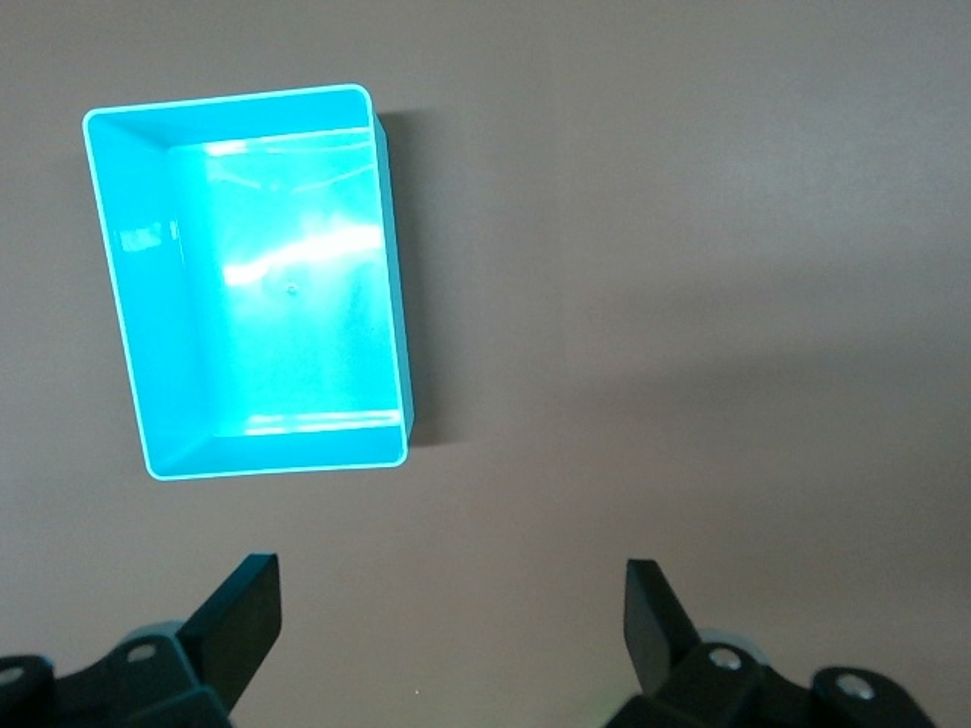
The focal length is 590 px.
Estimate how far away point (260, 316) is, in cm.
60.1
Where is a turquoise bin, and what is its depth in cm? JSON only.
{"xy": [245, 205], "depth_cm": 58.1}
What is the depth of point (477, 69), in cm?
55.4
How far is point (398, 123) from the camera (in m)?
0.564
